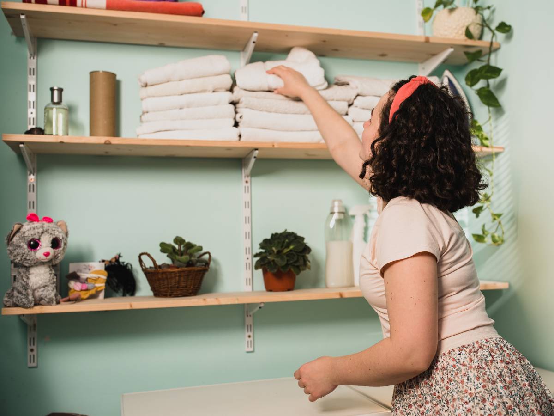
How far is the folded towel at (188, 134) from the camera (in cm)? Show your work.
Edges: (139, 135), (239, 135)
Actual size ≈ 31.1 cm
Size in pixels = 239 - 139 = 100 px
Focal length ≈ 520 px
Depth = focal length × actual size / size in pixels = 520 × 31.1 / 100 = 161.7 cm
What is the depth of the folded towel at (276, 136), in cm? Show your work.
Edges: (240, 134), (321, 137)
Actual size ≈ 26.7 cm
Size in pixels = √((321 - 240)² + (137 - 134)²) = 81 px
Depth = focal length × actual size / size in pixels = 520 × 26.7 / 81 = 171.4 cm
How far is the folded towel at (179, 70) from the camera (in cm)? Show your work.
Edges: (139, 77), (230, 63)
Actual size ≈ 28.7 cm
Size in pixels = √((230 - 139)² + (77 - 63)²) = 92 px
Depth = focal length × actual size / size in pixels = 520 × 28.7 / 92 = 162.2 cm
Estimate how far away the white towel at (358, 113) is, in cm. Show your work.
Edges: (347, 112), (370, 117)
Actual size ≈ 8.0 cm
Size in pixels = √((370 - 347)² + (117 - 112)²) = 24 px
Depth = focal length × actual size / size in pixels = 520 × 8.0 / 24 = 173.3 cm
